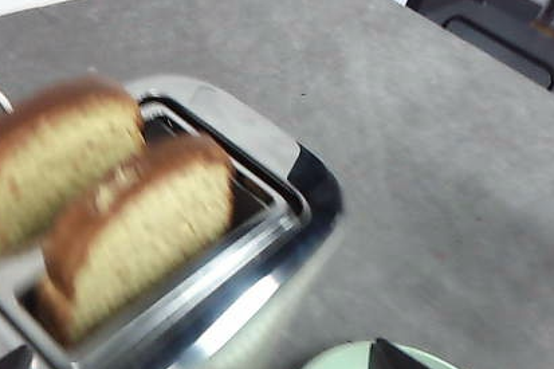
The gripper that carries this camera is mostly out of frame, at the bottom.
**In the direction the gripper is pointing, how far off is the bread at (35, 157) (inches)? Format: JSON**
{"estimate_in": 6.0}

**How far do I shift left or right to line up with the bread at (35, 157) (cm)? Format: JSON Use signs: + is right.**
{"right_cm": -7.5}

